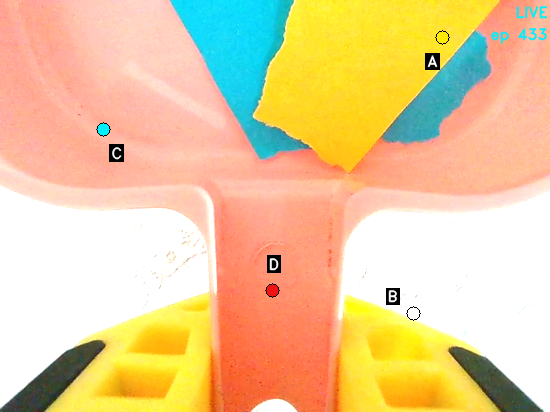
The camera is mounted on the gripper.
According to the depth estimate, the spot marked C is 9 cm from the camera.
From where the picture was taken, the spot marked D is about 7 cm away.
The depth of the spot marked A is 8 cm.
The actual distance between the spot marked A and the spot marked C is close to 9 cm.
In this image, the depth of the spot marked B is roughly 14 cm.
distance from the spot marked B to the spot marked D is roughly 10 cm
